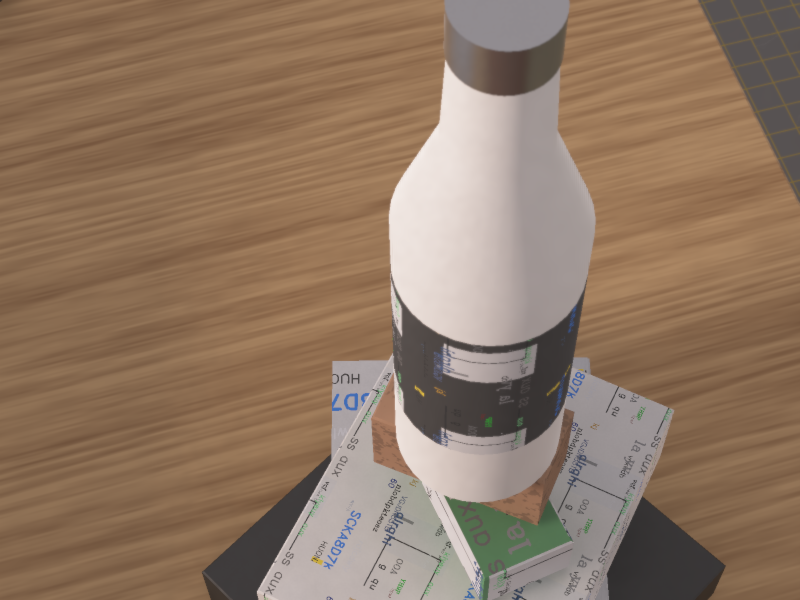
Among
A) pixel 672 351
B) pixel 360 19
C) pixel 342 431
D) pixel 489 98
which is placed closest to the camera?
pixel 489 98

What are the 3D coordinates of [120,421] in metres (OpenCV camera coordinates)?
(-0.138, 0.060, 0.779)

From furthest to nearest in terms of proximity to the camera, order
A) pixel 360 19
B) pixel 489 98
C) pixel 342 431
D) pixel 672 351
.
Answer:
pixel 360 19, pixel 672 351, pixel 342 431, pixel 489 98

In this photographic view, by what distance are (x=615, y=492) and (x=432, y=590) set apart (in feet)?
0.278

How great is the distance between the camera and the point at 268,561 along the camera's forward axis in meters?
0.702

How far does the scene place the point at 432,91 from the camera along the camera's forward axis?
2.892 ft

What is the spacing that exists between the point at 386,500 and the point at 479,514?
48 millimetres

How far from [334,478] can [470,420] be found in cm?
14.6

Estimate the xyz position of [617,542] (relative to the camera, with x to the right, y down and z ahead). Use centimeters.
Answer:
(8.9, 10.0, 65.0)

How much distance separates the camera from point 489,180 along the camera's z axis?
16.37 inches

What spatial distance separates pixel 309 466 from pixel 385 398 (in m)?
0.191

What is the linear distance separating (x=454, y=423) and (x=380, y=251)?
324mm

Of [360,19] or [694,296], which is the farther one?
[360,19]

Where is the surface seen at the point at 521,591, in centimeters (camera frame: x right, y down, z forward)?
(4.7, 11.3, 61.5)

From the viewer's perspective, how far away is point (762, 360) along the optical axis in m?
0.792

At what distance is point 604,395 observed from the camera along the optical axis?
2.159 ft

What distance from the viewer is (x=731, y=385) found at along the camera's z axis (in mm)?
785

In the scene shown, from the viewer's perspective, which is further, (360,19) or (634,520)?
(360,19)

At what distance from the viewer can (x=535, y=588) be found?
616 millimetres

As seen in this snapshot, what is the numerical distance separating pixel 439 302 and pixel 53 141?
471 mm

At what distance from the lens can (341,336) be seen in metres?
0.802

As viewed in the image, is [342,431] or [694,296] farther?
[694,296]

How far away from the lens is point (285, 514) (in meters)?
0.714
